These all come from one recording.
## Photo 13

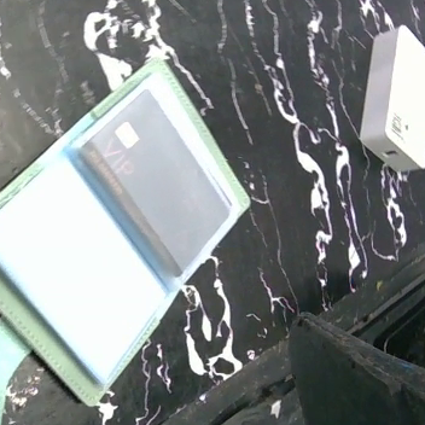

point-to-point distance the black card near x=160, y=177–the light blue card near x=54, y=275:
8 centimetres
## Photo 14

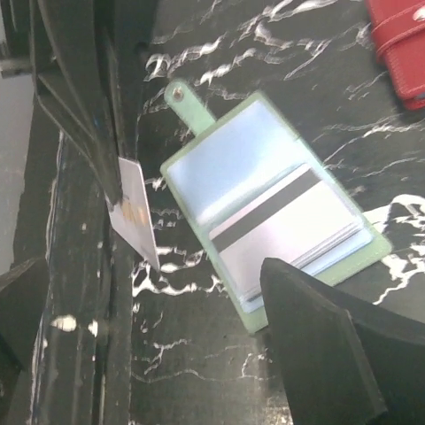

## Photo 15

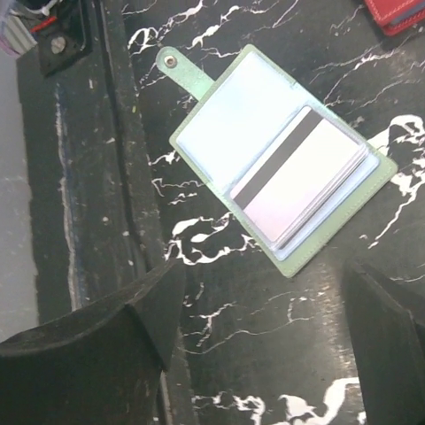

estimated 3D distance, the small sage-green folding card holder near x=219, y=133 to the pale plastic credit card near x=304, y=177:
8 centimetres
